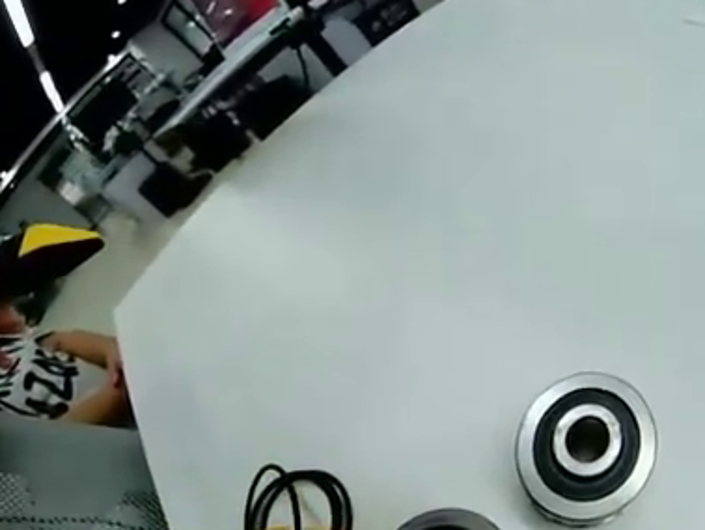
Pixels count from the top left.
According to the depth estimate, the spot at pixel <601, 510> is 0.071 m from the camera.
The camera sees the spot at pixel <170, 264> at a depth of 0.394 m.
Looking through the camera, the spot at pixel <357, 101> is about 0.410 m away.
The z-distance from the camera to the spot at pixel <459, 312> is 0.158 m.
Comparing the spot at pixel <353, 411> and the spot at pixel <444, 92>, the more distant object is the spot at pixel <444, 92>.
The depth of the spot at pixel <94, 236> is 0.157 m.
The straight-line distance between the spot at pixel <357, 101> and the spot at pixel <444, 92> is 0.125 m.
